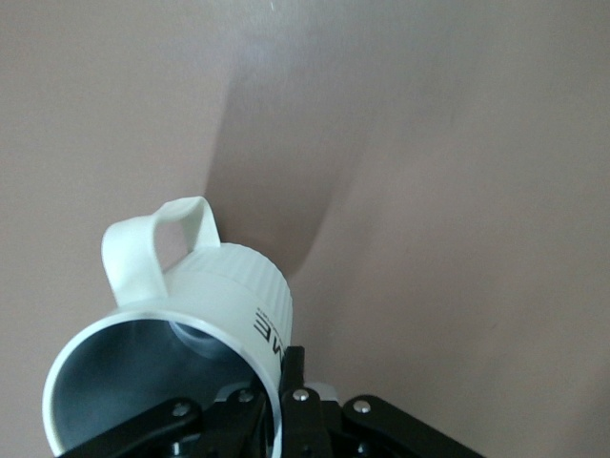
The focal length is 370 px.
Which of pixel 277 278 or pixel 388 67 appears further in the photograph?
pixel 388 67

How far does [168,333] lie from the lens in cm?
19.7

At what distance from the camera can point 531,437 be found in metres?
0.32

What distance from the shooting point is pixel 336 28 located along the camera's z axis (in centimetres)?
22.0

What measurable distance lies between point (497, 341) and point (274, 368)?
0.23 meters

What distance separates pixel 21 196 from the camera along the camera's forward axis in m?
0.24

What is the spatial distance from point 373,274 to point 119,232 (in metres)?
0.18

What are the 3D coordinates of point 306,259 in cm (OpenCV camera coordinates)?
(-0.1, 2.0, 25.9)

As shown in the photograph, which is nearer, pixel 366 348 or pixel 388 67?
pixel 388 67

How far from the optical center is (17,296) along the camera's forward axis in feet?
0.84

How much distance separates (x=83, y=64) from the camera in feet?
0.71

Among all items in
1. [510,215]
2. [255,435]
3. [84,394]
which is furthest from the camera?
[510,215]

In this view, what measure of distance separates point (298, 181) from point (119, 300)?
0.479 feet

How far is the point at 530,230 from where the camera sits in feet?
0.86

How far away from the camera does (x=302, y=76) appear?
22.7cm

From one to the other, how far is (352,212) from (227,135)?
96 millimetres

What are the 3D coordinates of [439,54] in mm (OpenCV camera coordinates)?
(82, -109, 227)

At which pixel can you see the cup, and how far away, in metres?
(180,335), 0.205 metres
